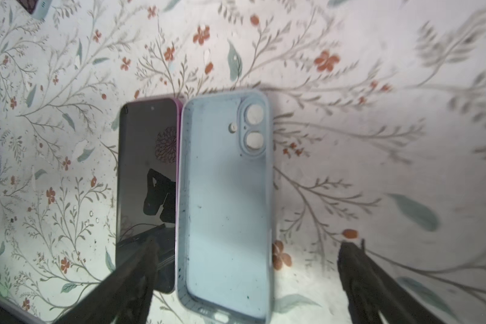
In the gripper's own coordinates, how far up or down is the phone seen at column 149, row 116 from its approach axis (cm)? up: 2.5
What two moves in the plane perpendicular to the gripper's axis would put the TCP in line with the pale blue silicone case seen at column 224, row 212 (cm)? left: 2.0 / down: 2.6
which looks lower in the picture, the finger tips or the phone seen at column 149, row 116 the finger tips
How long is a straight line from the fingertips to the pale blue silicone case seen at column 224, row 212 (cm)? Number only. 6.1
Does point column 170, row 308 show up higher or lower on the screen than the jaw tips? lower
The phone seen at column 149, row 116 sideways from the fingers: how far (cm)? left: 8.9
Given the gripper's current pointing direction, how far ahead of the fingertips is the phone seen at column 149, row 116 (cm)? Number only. 10.5
